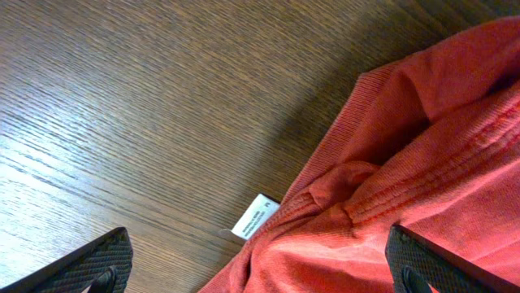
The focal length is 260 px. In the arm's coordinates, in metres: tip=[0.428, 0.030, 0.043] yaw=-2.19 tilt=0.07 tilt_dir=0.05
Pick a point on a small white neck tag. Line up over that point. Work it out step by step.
Small white neck tag: pixel (262, 207)
Spot straight below the gripper: (263, 171)
Gap right in the picture ≈ 0.000 m
Gap up in the picture ≈ -0.024 m
Picture right, in the arm's axes = (cos(yaw), sin(yaw)) = (cos(-2.19), sin(-2.19)) = (-0.580, -0.814)
Picture up, in the arm's axes = (-sin(yaw), cos(yaw)) = (0.814, -0.580)
Move = gap right * picture right + gap up * picture up = 0.000 * (-0.580, -0.814) + (-0.024) * (0.814, -0.580) = (-0.020, 0.014) m
Target = tip + move = (0.428, 0.030) + (-0.020, 0.014) = (0.408, 0.044) m
Distance to move = sqrt((-0.020)^2 + 0.014^2) = 0.024 m
Lined up already (within 0.02 m)? 0.024 >= 0.02, so no
